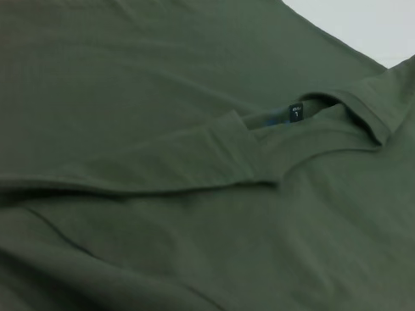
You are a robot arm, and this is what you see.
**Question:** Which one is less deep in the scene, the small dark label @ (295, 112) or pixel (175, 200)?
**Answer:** pixel (175, 200)

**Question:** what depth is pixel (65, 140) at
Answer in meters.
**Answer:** 0.33 m

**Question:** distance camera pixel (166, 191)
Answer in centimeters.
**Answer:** 31 cm

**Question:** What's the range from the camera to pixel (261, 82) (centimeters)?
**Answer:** 47 cm

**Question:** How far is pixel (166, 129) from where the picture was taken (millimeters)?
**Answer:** 367 mm

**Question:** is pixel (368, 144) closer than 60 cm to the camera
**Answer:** yep

